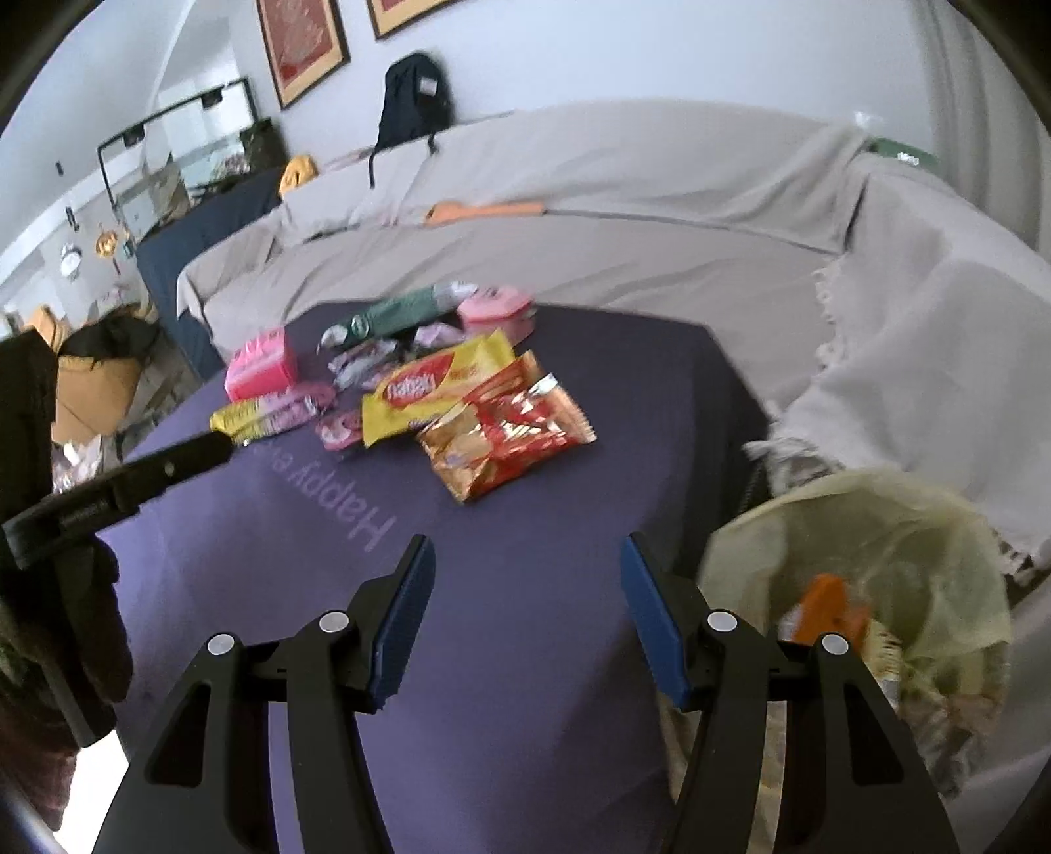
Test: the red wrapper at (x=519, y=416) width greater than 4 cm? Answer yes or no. Yes
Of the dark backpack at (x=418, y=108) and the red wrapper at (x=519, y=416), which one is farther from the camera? The dark backpack is deeper.
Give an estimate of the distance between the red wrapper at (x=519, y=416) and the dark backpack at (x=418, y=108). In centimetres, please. Around 130.6 cm, point to point.
